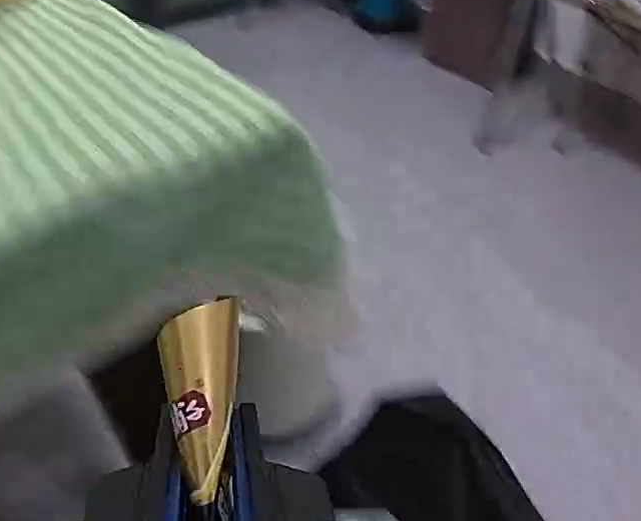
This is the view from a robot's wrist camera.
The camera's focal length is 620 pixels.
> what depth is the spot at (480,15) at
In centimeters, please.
196.8 centimeters
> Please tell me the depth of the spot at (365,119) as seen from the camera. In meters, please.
1.874 meters
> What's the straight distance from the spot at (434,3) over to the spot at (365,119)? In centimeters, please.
62.2 centimeters
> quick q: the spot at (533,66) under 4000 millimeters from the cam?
Yes
